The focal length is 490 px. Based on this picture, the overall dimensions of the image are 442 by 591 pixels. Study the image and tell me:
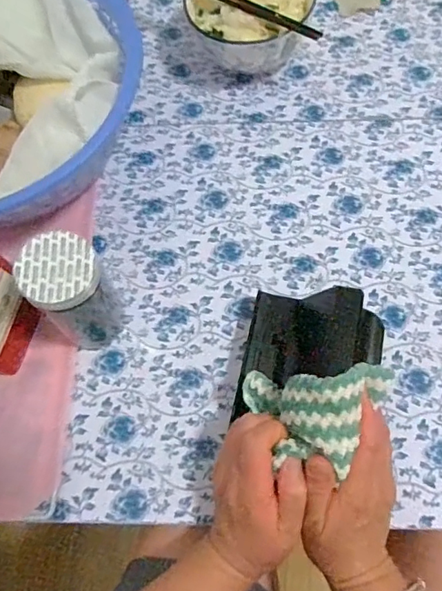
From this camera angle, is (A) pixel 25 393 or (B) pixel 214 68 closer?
(A) pixel 25 393

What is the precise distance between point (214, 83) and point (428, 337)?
364mm

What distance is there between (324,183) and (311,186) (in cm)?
1.4

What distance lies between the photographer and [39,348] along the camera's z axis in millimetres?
458

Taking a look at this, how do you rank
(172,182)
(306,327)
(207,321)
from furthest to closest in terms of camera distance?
(172,182), (207,321), (306,327)

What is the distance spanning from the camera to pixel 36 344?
45.9 centimetres

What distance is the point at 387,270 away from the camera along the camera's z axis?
457 mm

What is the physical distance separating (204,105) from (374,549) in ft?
1.512

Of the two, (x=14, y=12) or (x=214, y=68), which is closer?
(x=14, y=12)

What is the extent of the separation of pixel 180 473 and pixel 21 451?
13.5 centimetres

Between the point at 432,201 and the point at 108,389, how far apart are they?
35.7 cm

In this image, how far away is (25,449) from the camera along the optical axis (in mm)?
431

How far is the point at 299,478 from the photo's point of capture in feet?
1.090

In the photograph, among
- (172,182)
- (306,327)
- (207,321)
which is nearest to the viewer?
(306,327)

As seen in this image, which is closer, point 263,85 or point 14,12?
point 14,12

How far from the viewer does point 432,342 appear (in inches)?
16.90

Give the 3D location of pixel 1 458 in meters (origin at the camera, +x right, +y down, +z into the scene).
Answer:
(-0.182, 0.136, 0.429)

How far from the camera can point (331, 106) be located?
535 mm

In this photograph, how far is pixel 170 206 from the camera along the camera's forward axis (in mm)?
509

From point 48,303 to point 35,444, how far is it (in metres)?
0.152

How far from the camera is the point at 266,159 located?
1.699 feet

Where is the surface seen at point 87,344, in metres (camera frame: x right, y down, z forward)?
(-0.120, 0.044, 0.458)

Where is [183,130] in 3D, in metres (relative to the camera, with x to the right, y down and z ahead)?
(-0.040, -0.182, 0.544)
